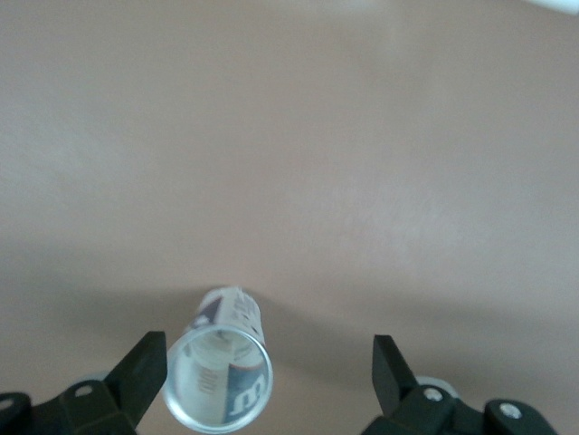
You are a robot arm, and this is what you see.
Operator: Between pixel [477, 164] and pixel [156, 236], what's closest to the camera?
Robot: pixel [156, 236]
Operator: Between pixel [150, 217] and pixel [151, 385], what's closest to the camera?
Robot: pixel [151, 385]
Operator: Between pixel [137, 352] and pixel [137, 133], what's closest to the camera?
Robot: pixel [137, 352]
Operator: So how far is pixel [142, 178] from pixel [137, 352], in centimeters? Just the number.
Robot: 34.7
